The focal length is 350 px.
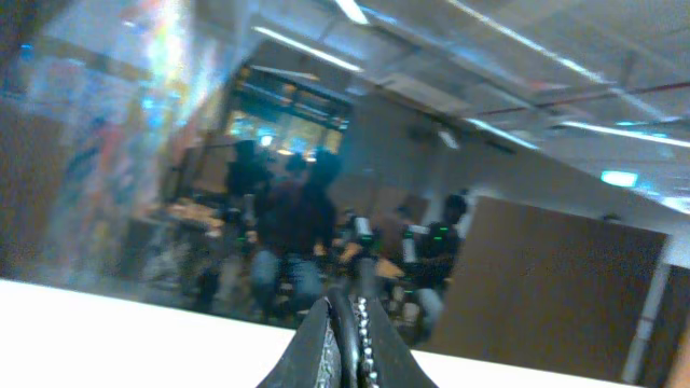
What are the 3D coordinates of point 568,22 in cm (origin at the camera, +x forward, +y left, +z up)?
(208.6, -133.0, 103.7)

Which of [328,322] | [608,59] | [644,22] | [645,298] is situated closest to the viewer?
[328,322]

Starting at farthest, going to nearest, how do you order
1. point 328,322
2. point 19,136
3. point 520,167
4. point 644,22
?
point 644,22 → point 520,167 → point 19,136 → point 328,322

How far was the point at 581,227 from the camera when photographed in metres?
0.86

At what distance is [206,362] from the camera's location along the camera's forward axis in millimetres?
503

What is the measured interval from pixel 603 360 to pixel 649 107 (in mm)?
2461

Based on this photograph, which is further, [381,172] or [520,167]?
[520,167]

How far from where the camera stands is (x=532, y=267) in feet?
2.66

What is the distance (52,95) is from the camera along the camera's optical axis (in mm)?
466

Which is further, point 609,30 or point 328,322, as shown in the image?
point 609,30

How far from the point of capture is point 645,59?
230.0 centimetres

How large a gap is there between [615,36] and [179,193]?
8.855 feet

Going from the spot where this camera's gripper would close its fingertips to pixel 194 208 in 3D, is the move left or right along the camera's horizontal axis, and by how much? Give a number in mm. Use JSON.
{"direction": "left", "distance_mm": 238}

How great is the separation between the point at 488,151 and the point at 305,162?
1.326 ft

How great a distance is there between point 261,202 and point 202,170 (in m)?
0.10

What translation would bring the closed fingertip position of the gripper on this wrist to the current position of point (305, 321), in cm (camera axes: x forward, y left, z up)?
(-1.8, 0.8, 0.6)

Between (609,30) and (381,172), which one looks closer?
(381,172)

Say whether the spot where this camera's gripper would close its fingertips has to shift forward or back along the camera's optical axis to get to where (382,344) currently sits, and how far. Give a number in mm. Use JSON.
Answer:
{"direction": "back", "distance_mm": 27}

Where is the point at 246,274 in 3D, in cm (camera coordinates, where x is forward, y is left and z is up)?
(57.7, 16.7, -13.2)

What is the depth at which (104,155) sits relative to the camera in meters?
0.50

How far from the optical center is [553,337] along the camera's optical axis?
2.769ft

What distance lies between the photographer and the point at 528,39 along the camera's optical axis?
7.181ft

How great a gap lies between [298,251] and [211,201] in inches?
6.49

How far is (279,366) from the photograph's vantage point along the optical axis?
0.197 ft

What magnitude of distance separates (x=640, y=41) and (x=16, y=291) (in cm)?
305.3

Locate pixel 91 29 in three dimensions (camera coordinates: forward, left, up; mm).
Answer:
(480, 355, 228)

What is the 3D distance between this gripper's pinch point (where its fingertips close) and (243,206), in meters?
0.50
